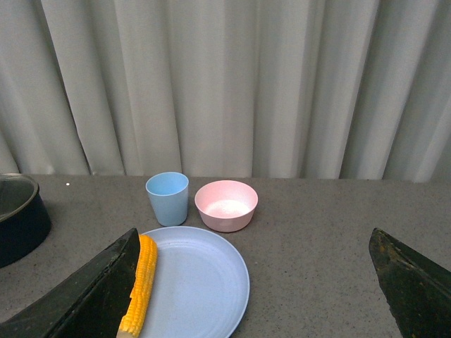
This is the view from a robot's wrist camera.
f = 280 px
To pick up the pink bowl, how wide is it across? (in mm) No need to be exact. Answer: 114 millimetres
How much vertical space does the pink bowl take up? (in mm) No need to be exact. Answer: 43 millimetres
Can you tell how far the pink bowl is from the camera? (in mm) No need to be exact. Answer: 583 millimetres
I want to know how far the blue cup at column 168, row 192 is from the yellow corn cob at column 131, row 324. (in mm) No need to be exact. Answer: 266 millimetres
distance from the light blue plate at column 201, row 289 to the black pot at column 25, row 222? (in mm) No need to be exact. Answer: 322 millimetres
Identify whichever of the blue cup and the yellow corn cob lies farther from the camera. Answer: The blue cup
